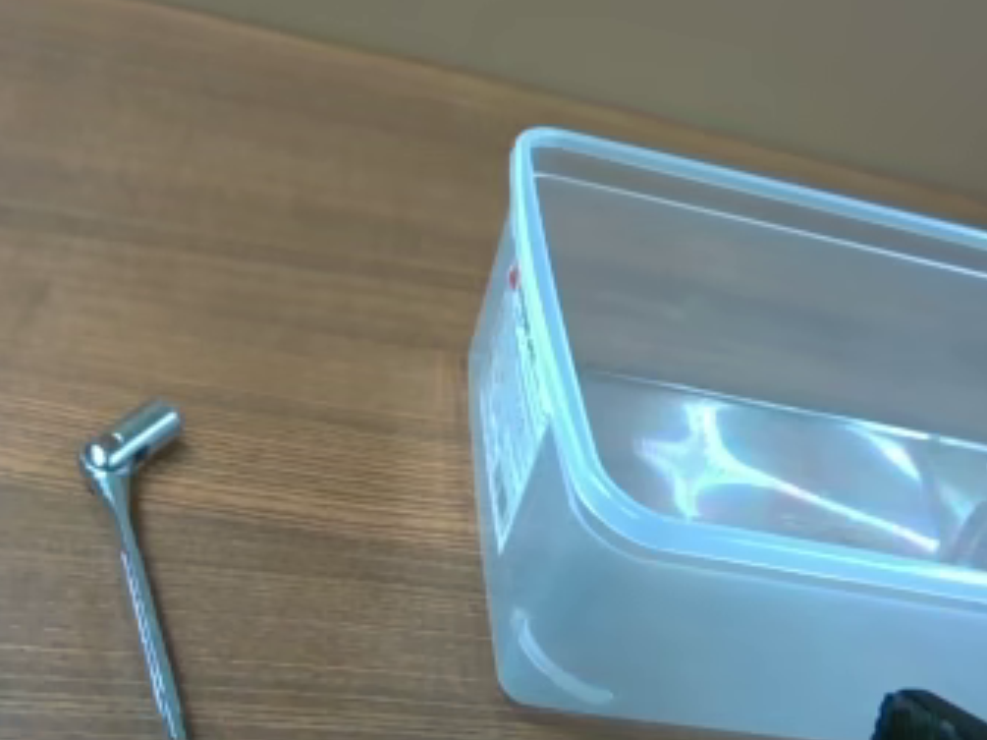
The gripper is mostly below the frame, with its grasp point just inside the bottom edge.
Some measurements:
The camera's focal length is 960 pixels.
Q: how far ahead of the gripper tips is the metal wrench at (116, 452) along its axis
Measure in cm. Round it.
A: 19 centimetres
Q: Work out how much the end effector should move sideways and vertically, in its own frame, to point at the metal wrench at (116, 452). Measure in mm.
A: 95 millimetres to the left, then 74 millimetres down
